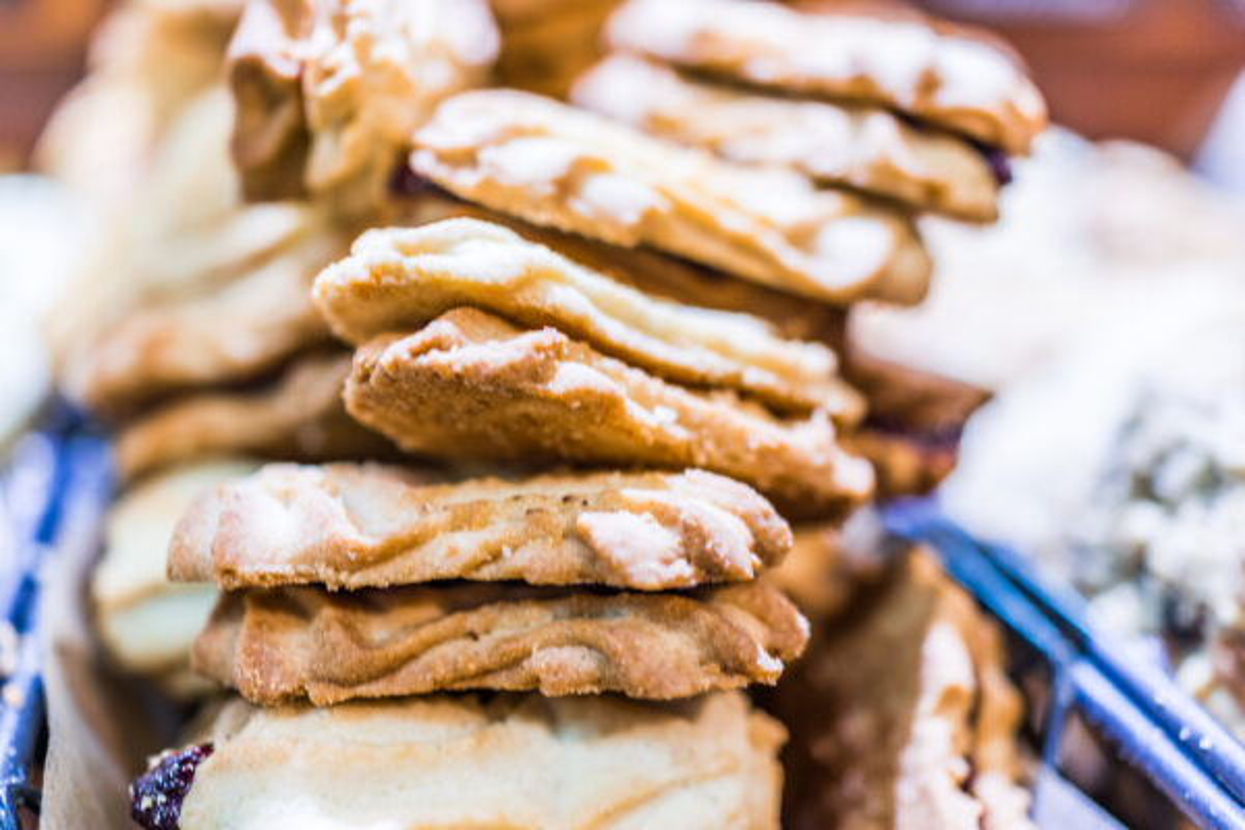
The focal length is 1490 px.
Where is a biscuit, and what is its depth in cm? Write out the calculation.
Position in the image: (474, 528)
Opposite edges: (181, 528), (785, 528)
Size in pixels = 785 − 181 = 604 px
Real size ≈ 7.0 cm
Distance from the camera = focal length × real size / size in pixels = 1490 × 7.0 / 604 = 17.3 cm
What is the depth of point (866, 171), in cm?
20.4
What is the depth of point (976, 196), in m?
0.209
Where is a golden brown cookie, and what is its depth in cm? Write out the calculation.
Position in the image: (496, 642)
Opposite edges: (198, 646), (804, 638)
Size in pixels = √((804 − 198)² + (646 − 638)²) = 606 px
Real size ≈ 7.0 cm
Distance from the camera = focal length × real size / size in pixels = 1490 × 7.0 / 606 = 17.2 cm
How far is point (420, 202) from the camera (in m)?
0.199
